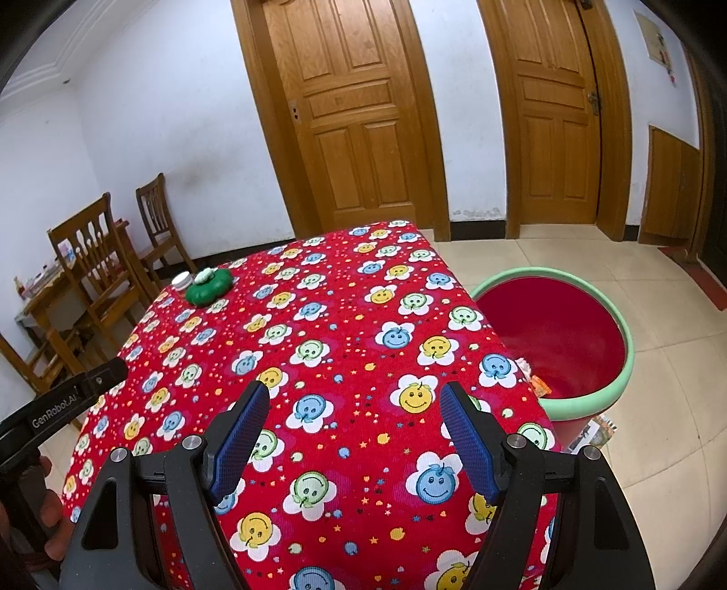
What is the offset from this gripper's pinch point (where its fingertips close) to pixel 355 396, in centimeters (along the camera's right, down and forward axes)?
(-0.3, 3.5, 9.6)

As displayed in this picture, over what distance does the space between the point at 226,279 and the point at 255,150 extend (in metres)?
1.411

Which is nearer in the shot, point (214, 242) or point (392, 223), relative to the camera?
point (392, 223)

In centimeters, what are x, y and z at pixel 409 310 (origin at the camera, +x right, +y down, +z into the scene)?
(5.5, 0.0, 29.6)

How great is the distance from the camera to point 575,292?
316 mm

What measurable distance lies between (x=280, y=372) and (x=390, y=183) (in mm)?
1650

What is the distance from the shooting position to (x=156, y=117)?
1.267 meters

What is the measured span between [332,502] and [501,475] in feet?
0.451

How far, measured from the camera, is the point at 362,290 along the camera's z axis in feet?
1.141

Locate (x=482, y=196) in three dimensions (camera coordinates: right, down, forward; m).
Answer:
(0.707, -0.646, 1.387)

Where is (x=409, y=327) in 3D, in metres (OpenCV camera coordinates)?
(0.052, 0.018, 0.278)

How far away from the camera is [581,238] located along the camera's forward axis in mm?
1364

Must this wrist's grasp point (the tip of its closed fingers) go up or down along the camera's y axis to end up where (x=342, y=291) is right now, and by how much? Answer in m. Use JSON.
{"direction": "up", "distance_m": 0.061}

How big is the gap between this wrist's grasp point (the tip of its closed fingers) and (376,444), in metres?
0.084

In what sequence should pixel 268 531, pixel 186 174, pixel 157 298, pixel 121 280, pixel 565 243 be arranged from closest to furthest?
pixel 268 531 < pixel 157 298 < pixel 121 280 < pixel 565 243 < pixel 186 174

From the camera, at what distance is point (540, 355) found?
1.338 ft

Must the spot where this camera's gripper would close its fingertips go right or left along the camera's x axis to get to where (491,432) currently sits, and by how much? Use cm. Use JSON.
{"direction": "right", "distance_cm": 4.1}

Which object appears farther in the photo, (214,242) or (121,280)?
(214,242)

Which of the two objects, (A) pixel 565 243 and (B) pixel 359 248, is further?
(A) pixel 565 243

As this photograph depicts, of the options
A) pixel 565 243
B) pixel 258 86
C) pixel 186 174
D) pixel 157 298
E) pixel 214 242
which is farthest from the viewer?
pixel 214 242

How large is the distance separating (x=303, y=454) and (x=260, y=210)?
180.0 cm

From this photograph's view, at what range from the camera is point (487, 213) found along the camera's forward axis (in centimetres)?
144.4

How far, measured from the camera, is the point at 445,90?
1050mm

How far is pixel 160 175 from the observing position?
1.544m

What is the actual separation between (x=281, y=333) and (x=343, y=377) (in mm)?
106

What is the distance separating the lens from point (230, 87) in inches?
45.58

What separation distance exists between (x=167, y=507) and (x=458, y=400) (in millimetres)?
252
